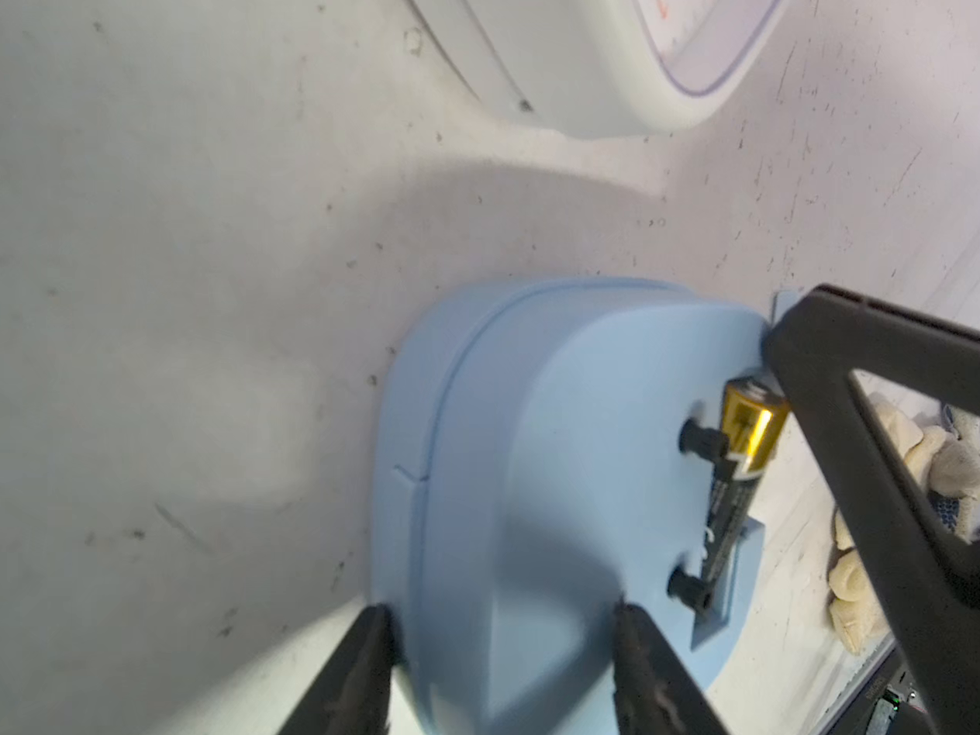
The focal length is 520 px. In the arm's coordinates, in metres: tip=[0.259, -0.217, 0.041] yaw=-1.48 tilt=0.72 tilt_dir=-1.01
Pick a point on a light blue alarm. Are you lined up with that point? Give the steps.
Light blue alarm: at (539, 445)
Going straight down, the gripper lands at: (507, 636)
Error right in the picture ≈ -0.006 m, ignoring height (the point only appears right of the landing spot because of the viewpoint)
Error up in the picture ≈ 0.039 m
Picture right, in the arm's axes = (cos(yaw), sin(yaw)) = (cos(-1.48), sin(-1.48)) = (0.091, -0.996)
Picture up, in the arm's axes = (-sin(yaw), cos(yaw)) = (0.996, 0.091)
Move = error right × picture right + error up × picture up = -0.006 × (0.091, -0.996) + 0.039 × (0.996, 0.091) = (0.038, 0.010) m
New position = tip + move = (0.259, -0.217) + (0.038, 0.010) = (0.297, -0.207) m
Length of the move = √(0.038² + 0.010²) = 0.039 m
Lined up (within 0.02 m)? 0.039 ≥ 0.02, so no
